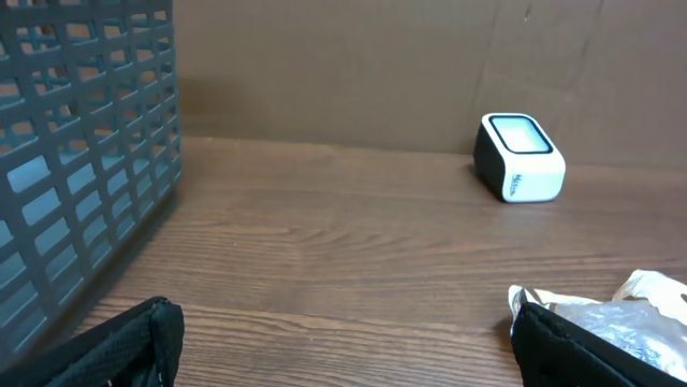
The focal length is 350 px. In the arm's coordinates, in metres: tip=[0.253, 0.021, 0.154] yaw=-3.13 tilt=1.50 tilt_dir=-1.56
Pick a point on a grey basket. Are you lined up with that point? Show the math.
Grey basket: at (91, 139)
Where the gripper would land if lowered vertically: below the image
Offset right in the image ≈ -0.179 m
Offset up in the image ≈ 0.166 m
Image right, in the arm's axes = (cos(yaw), sin(yaw)) = (cos(-3.13), sin(-3.13)) = (-1.000, -0.012)
Image up, in the arm's axes = (-sin(yaw), cos(yaw)) = (0.012, -1.000)
Move = offset right × image right + offset up × image up = -0.179 × (-1.000, -0.012) + 0.166 × (0.012, -1.000) = (0.181, -0.164) m
Target = tip + move = (0.253, 0.021) + (0.181, -0.164) = (0.434, -0.143) m
Distance to move = √(0.181² + (-0.164)²) = 0.244 m
Lined up (within 0.02 m)? 0.244 ≥ 0.02, so no
